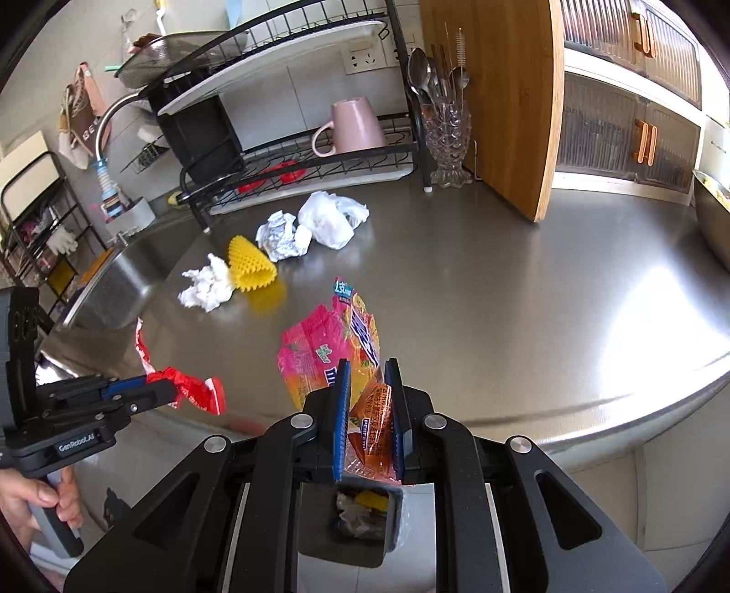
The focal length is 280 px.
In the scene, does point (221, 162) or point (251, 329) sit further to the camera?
point (221, 162)

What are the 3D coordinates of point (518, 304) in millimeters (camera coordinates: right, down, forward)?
(132, 4, 215)

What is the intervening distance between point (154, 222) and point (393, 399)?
932 millimetres

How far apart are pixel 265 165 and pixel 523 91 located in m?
0.506

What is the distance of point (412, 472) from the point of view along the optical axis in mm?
60

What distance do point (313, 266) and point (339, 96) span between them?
0.418m

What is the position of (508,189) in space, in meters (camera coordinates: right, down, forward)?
(0.185, -0.141, 0.306)

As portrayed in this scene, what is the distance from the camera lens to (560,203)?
0.303 metres

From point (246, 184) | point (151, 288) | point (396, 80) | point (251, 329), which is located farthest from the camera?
point (151, 288)

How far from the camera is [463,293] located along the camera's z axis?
9.31 inches

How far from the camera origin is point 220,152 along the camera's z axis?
48.2 cm

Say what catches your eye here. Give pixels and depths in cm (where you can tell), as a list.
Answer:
- dark bin (365,516): 57.1 cm
- steel desk (479,283): 24.0 cm
- white plastic bag (331,219): 29.9 cm
- foil ball (283,236): 30.0 cm
- yellow foam net (250,269)
- pink-orange wrapper (329,361)

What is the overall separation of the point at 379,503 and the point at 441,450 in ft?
2.294

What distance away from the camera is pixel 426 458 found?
64 mm

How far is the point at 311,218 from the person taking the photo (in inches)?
11.94

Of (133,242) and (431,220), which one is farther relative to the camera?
(133,242)

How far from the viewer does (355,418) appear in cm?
9.3

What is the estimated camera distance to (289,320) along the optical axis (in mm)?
259
